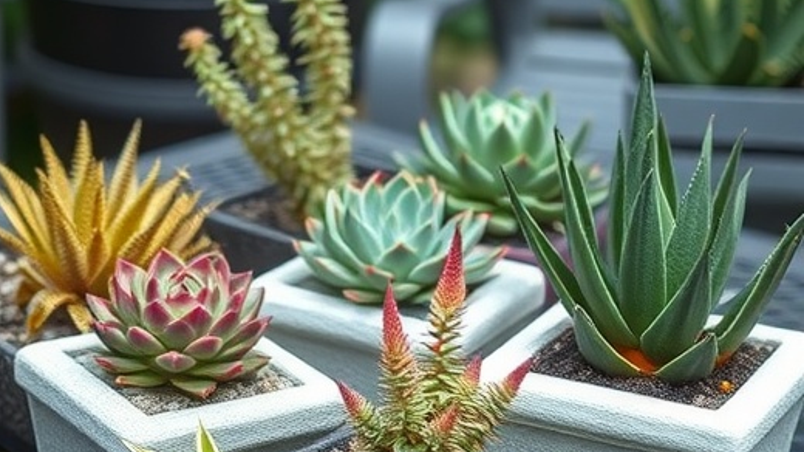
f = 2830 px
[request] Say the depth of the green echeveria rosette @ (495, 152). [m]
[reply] About 1.51m
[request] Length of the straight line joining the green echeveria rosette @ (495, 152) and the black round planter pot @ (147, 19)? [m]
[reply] About 1.18m
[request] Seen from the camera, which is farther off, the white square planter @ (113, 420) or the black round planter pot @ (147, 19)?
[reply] The black round planter pot
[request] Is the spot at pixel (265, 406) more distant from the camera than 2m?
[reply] No
